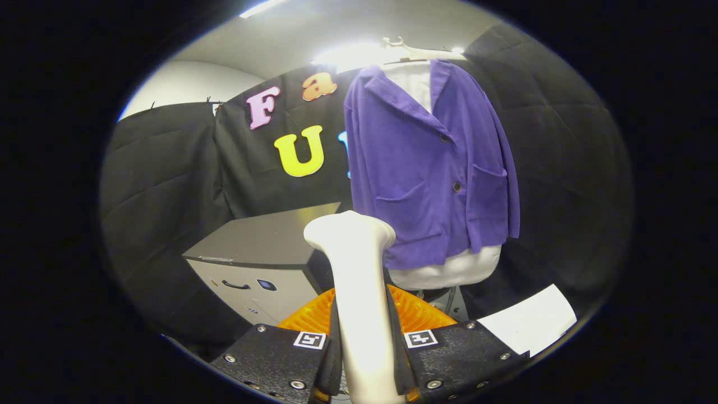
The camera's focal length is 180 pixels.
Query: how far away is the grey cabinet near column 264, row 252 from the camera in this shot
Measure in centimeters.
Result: It's about 34.2 centimeters away.
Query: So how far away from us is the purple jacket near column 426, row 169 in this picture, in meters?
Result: I'd estimate 0.395 meters.
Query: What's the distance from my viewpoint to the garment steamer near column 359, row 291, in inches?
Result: Somewhere near 4.3 inches.
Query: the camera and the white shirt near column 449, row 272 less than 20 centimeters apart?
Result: no
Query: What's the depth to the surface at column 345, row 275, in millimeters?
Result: I'd say 121 millimeters.
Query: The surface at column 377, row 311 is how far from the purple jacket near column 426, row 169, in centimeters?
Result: About 37.3 centimeters.
